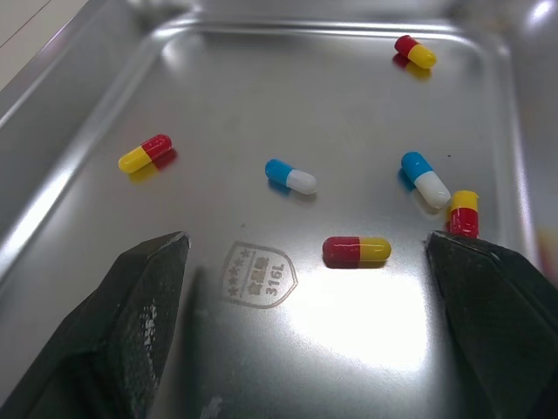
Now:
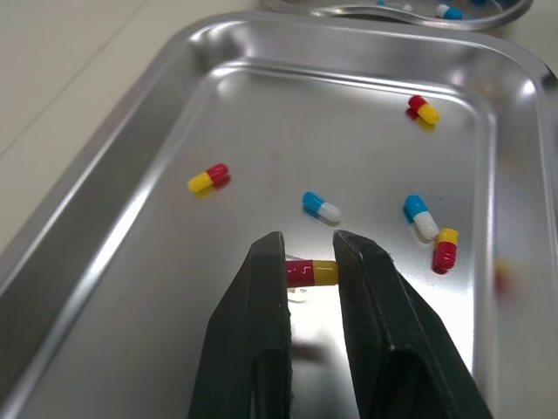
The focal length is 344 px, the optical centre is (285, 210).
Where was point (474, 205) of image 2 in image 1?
[495, 160]
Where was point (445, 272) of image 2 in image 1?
hidden
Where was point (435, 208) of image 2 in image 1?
[442, 167]
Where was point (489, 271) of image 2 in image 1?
[529, 243]
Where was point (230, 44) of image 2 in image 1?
[175, 1]
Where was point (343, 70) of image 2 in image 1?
[313, 16]
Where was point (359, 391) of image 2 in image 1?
on the gripper
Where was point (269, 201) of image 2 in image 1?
[224, 176]
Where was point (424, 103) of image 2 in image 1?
[415, 44]
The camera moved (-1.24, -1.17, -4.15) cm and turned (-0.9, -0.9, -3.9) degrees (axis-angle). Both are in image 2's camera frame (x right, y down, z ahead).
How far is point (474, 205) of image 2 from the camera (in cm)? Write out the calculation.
Same point in image 1: (495, 160)
Lens distortion: small
With the camera's turn undone = (495, 160) rotated by (0.9, 0.9, 3.9) degrees = (506, 169)
Parallax in y = 169 - 205 = -36 px
Pixels from centre = 169 - 210 = -41 px
Depth = (focal length * move down - pixels from centre * move ahead) / parallax = (344 * (-1.17) - (-41) * (-4.15)) / (-36) = (-402.48 - 170.15) / (-36) = -572.63 / (-36) = 15.9 cm
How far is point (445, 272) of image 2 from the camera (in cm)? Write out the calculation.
Same point in image 1: hidden, so can't triangulate
Depth: about 14.1 cm
